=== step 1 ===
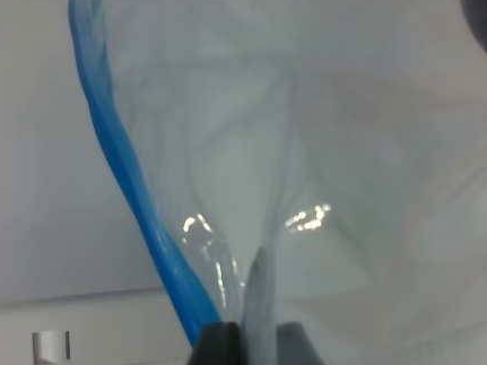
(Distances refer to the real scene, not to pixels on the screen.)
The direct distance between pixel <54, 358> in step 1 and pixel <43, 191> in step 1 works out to 82 cm.
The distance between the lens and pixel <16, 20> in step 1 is 70 cm.
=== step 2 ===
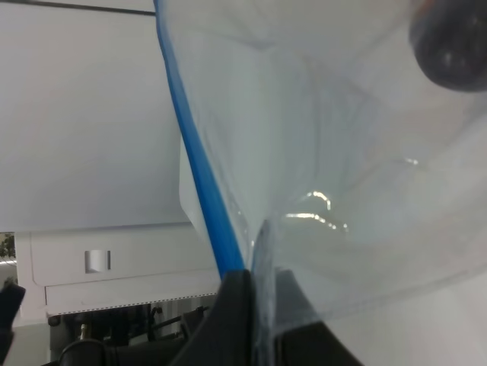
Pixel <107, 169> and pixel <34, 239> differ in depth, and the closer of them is pixel <107, 169>.
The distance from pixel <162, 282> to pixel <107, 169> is 83 cm.
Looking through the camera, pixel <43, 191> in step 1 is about 82 cm away.
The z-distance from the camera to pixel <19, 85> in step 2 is 73 cm.
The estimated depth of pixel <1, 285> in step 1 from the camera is 88 cm.
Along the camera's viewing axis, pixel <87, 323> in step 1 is 148 cm out.
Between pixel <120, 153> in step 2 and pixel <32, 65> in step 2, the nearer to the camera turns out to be pixel <32, 65> in step 2.
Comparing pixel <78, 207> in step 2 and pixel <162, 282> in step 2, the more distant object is pixel <162, 282> in step 2.
